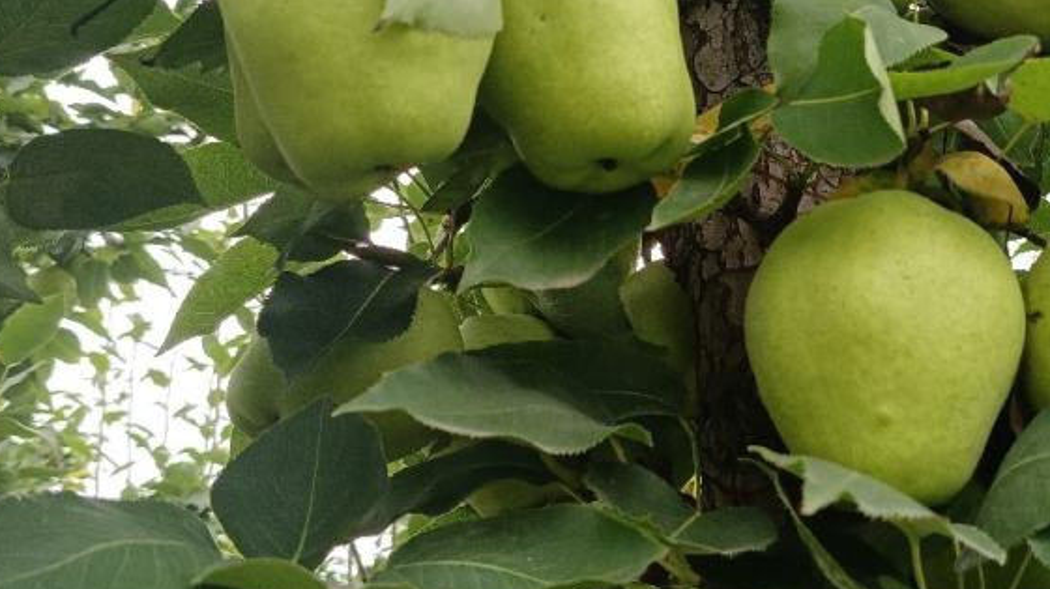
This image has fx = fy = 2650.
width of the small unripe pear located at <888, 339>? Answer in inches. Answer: To fit around the small unripe pear located at <888, 339>, the fingers should spread 3.0 in.
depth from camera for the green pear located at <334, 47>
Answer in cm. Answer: The z-distance from the camera to the green pear located at <334, 47> is 70.4 cm.
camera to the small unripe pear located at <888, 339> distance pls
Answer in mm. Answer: The estimated depth of the small unripe pear located at <888, 339> from the camera is 723 mm.
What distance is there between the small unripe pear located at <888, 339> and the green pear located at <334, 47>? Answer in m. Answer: The small unripe pear located at <888, 339> and the green pear located at <334, 47> are 0.169 m apart.
